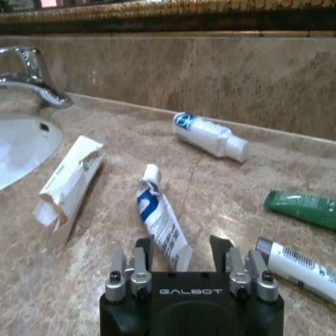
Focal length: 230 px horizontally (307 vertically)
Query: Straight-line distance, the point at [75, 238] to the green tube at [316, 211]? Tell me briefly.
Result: Straight line: 275 mm.
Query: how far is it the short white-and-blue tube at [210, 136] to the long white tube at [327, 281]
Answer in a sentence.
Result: My estimate is 202 mm.
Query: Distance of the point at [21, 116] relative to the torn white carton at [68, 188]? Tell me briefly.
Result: approx 504 mm
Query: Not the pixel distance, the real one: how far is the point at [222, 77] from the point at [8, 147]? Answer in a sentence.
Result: That's roughly 523 mm.
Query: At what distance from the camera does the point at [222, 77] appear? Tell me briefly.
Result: 417 mm from the camera.
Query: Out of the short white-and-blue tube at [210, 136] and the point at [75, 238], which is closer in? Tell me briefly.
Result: Should be the point at [75, 238].
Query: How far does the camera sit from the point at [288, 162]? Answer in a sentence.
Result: I'd estimate 328 mm.
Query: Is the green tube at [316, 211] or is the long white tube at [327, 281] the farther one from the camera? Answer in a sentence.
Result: The green tube is farther.
